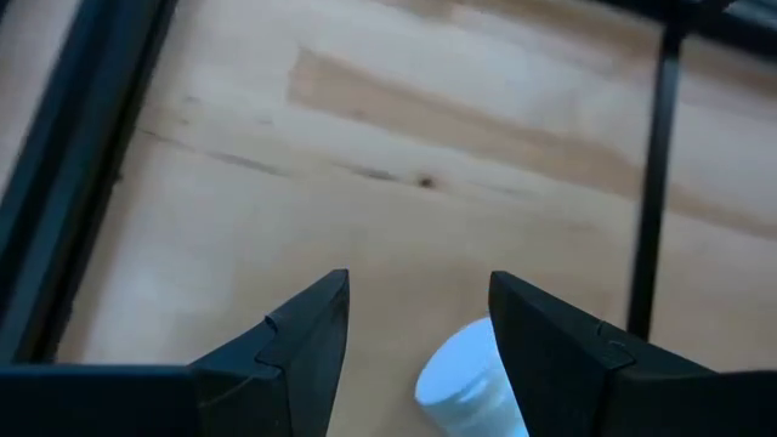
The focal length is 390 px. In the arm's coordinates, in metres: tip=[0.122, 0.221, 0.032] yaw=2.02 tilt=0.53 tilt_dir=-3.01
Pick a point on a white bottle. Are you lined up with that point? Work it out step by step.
White bottle: at (465, 398)
Where the gripper would land: (394, 288)
Gap right in the image ≈ 0.018 m
Gap up in the image ≈ -0.035 m
Image right, in the arm's axes = (cos(yaw), sin(yaw)) = (cos(2.02), sin(2.02)) = (-0.434, 0.901)
Image up, in the arm's axes = (-sin(yaw), cos(yaw)) = (-0.901, -0.434)
Move = gap right × image right + gap up × image up = 0.018 × (-0.434, 0.901) + (-0.035) × (-0.901, -0.434) = (0.024, 0.031) m
New position = tip + move = (0.122, 0.221) + (0.024, 0.031) = (0.146, 0.252) m
Distance to move = √(0.024² + 0.031²) = 0.039 m
Lined up (within 0.02 m)? 0.039 ≥ 0.02, so no
